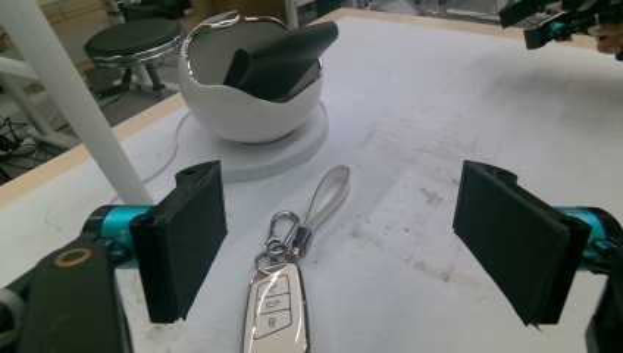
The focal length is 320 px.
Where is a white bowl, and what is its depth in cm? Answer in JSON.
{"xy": [247, 119], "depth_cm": 27.0}
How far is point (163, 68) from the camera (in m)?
2.201
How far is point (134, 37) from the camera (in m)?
1.044
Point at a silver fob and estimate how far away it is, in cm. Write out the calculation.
Pixel: (275, 324)
Opposite edges: (247, 308), (304, 308)
Apparent span = 304 - 247 = 57 px
Real span: about 3.6 cm
Distance from the camera = focal length * real span / apparent span = 320 * 3.6 / 57 = 20.2 cm
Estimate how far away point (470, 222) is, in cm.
9.8
